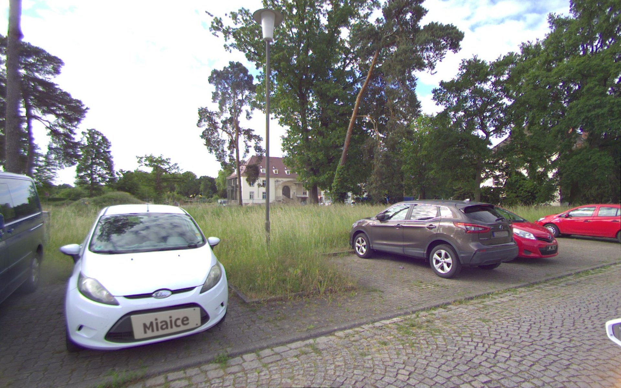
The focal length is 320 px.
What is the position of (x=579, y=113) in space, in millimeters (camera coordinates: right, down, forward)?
(28704, -8612, 34338)

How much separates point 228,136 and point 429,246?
45447 mm

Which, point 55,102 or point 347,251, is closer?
point 347,251

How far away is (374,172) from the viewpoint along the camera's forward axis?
29.4 metres

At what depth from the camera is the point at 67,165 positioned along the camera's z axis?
4021cm

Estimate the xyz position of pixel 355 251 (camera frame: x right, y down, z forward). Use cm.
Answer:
(120, 148, 893)

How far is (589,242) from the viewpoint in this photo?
11533mm

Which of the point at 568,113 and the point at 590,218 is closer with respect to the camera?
the point at 590,218

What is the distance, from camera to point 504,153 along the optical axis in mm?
32687

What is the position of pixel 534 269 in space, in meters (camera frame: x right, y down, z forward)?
(4.98, 1.58, 7.16)

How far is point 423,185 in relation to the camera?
59.1m

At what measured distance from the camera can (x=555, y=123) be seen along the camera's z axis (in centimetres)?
3768

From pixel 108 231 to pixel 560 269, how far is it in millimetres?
9386

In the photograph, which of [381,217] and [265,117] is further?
[381,217]

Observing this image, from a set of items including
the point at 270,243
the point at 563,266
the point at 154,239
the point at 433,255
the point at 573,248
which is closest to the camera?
the point at 154,239

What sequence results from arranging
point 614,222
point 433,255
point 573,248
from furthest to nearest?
point 614,222
point 573,248
point 433,255

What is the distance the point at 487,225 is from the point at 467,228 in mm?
487

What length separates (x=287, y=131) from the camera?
123 ft

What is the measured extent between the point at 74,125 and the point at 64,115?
7.17 ft

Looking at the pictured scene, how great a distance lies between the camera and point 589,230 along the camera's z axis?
12.8 metres

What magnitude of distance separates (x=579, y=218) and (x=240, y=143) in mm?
42087

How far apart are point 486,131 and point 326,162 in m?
18.7

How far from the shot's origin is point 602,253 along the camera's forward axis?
29.9 feet
